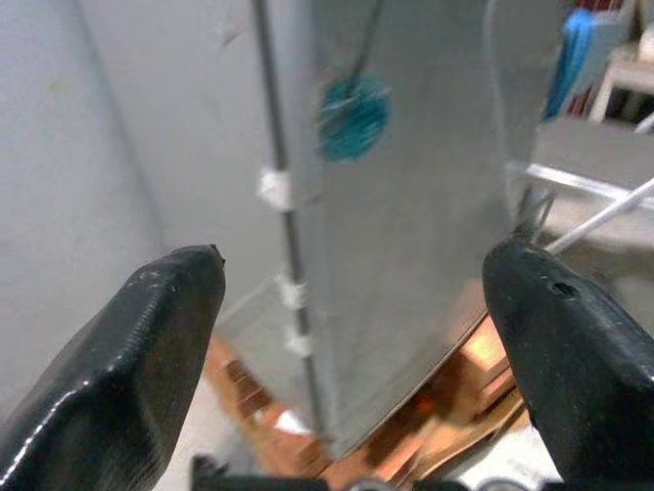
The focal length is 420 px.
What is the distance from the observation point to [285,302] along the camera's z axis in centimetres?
46.1

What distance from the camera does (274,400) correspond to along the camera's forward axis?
718 mm

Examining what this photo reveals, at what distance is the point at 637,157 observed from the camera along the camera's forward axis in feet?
2.97

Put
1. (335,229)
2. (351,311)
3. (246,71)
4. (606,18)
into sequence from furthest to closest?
(606,18), (351,311), (335,229), (246,71)

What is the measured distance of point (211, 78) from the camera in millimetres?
352

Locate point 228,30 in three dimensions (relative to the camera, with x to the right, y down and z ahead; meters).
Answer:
(-0.073, -0.157, 0.302)

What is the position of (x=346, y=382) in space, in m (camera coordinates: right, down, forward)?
(0.023, 0.176, 0.538)

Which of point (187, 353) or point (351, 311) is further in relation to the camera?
point (351, 311)

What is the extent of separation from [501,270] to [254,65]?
263 mm

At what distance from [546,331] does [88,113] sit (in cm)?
74.3

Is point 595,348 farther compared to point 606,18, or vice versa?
point 606,18

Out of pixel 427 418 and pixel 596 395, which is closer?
pixel 596 395

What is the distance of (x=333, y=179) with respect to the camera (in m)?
0.35

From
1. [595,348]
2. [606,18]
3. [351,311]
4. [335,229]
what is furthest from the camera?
[606,18]

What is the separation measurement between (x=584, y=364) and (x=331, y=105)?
28.6cm

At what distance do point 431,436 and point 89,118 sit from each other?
851mm

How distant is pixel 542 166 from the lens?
889 mm

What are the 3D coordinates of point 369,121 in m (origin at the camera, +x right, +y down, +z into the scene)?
(0.034, -0.105, 0.351)

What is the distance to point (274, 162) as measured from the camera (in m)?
0.34

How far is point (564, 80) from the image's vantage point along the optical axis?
1005 mm

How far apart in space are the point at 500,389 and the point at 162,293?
87.2 centimetres

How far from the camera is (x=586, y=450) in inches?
2.59

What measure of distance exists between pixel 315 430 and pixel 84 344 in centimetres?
62.2
